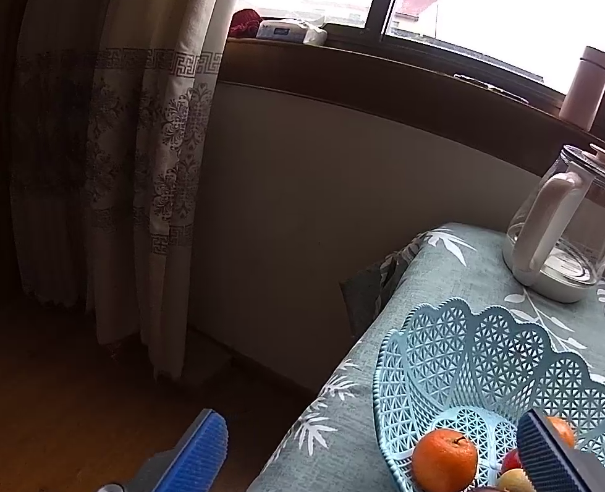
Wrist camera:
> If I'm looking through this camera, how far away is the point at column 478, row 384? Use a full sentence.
Relative to the camera, the point at column 478, row 384 sits at a depth of 25.0cm.
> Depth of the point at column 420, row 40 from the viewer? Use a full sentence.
Judging by eye, the point at column 420, row 40 is 74.6cm from the camera.
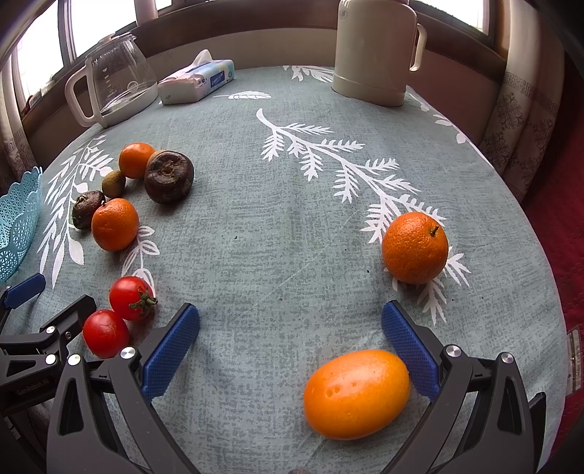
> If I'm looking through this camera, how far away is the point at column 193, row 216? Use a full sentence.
Relative to the camera, the point at column 193, row 216 sits at a depth of 15.0cm.
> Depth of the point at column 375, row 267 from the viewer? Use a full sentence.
Judging by eye, the point at column 375, row 267 is 12.5cm from the camera.
